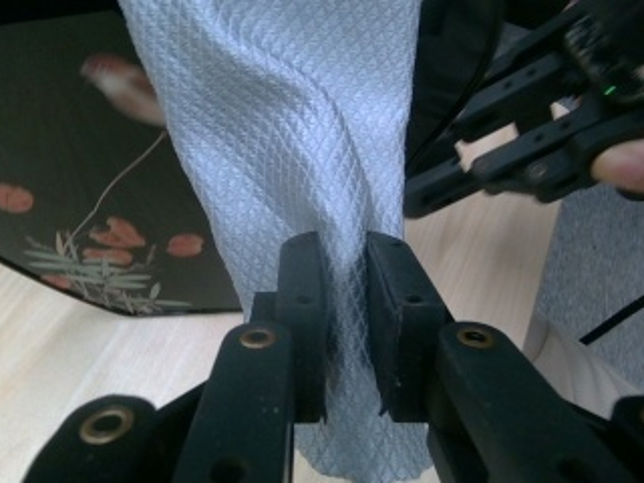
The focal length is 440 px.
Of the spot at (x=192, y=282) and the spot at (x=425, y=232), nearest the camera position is the spot at (x=192, y=282).
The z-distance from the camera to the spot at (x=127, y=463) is 4.7cm.
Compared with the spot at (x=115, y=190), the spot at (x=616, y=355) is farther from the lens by 87.3cm.
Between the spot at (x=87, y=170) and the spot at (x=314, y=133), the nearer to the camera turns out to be the spot at (x=314, y=133).
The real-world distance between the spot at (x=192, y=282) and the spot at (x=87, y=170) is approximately 9.4cm.
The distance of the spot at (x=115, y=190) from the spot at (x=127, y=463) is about 13.0cm.
